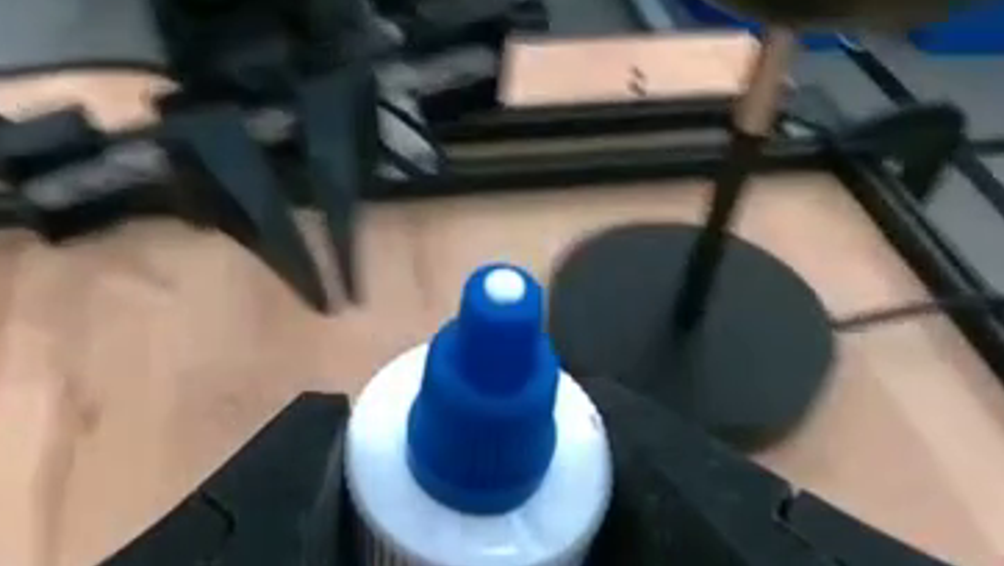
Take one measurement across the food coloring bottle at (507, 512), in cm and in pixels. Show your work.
Real size ≈ 2.2 cm
Endpoints: (354, 506), (600, 516)
Size in the image = √((600 - 354)² + (516 - 506)²) = 246 px
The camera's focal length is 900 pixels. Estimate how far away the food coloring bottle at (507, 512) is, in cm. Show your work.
Depth = focal length · real size / size in the image = 900 · 2.2 / 246 = 8.0 cm
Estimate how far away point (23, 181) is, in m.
0.306
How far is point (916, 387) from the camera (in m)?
0.476
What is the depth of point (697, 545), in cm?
7.1
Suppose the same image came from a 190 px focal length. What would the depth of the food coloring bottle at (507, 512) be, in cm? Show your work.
Depth = focal length · real size / size in the image = 190 · 2.2 / 246 = 1.7 cm
